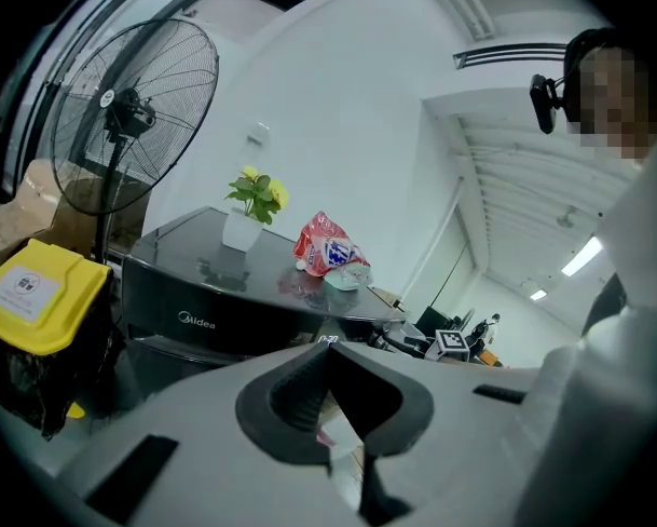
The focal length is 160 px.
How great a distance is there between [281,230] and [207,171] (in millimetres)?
509

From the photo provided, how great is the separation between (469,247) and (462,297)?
5.823 feet

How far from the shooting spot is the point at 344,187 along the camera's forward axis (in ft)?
3.29

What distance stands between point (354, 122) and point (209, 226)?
1052mm

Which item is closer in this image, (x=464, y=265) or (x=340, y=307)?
(x=340, y=307)

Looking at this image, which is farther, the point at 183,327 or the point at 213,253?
the point at 213,253

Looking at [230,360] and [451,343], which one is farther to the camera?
[451,343]

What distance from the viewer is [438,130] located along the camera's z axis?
1.13 metres

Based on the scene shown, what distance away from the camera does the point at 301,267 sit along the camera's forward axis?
1.228 ft

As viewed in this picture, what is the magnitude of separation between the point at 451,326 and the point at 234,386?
2.79 metres

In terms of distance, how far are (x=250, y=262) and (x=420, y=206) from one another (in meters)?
1.63

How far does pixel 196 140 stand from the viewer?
1.742ft

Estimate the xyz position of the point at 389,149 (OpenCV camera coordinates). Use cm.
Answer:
(45.8, -84.3, 102.2)

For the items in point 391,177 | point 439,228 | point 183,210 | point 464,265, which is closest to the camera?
point 183,210

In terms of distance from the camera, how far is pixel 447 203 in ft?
5.39

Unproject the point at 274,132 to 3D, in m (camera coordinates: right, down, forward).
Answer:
(-0.278, -0.685, 0.688)

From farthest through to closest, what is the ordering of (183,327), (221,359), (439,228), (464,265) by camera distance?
(464,265), (439,228), (221,359), (183,327)

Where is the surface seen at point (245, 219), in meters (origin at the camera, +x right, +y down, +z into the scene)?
(-0.148, -0.078, 0.266)

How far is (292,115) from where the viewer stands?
2.239 ft

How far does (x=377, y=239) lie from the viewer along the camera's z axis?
4.313 feet

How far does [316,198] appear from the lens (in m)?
0.95

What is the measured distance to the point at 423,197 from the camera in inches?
54.42

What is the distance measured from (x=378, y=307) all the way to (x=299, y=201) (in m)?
0.76
